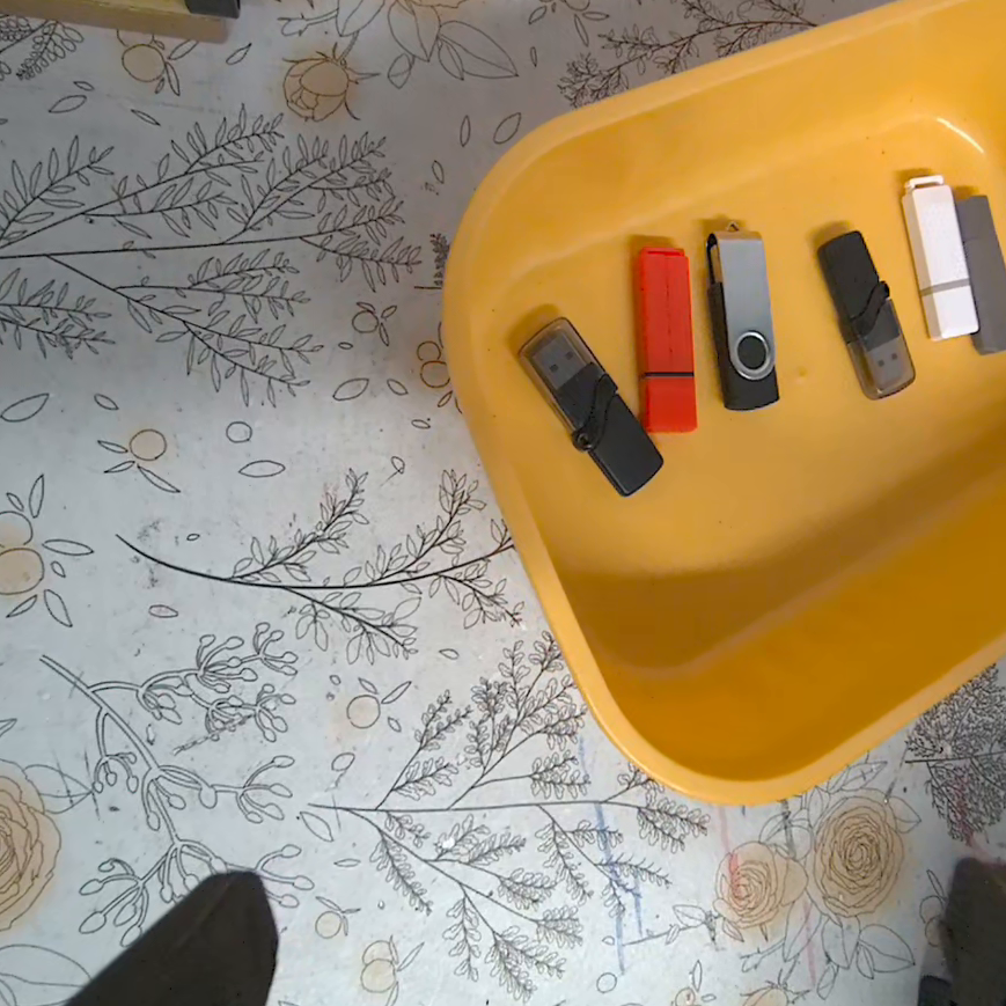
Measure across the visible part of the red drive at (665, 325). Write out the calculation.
Real size ≈ 5.5 cm
Endpoints: (662, 249), (670, 432)
Apparent size = sqrt((670 - 662)^2 + (432 - 249)^2) = 183 px
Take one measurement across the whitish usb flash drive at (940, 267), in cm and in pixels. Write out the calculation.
Real size ≈ 5.5 cm
Endpoints: (925, 176), (953, 336)
Apparent size = sqrt((953 - 925)^2 + (336 - 176)^2) = 162 px
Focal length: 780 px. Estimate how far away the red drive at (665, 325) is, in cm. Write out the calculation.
Distance = focal length * real size / apparent size = 780 * 5.5 / 183 = 23.4 cm
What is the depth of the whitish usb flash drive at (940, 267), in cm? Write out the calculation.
Distance = focal length * real size / apparent size = 780 * 5.5 / 162 = 26.5 cm
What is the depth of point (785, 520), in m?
0.27
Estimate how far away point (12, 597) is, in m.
0.20
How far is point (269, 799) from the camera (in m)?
0.21
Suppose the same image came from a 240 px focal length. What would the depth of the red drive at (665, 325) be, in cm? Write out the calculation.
Distance = focal length * real size / apparent size = 240 * 5.5 / 183 = 7.2 cm
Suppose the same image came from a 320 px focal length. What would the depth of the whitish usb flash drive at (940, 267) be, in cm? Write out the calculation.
Distance = focal length * real size / apparent size = 320 * 5.5 / 162 = 10.9 cm
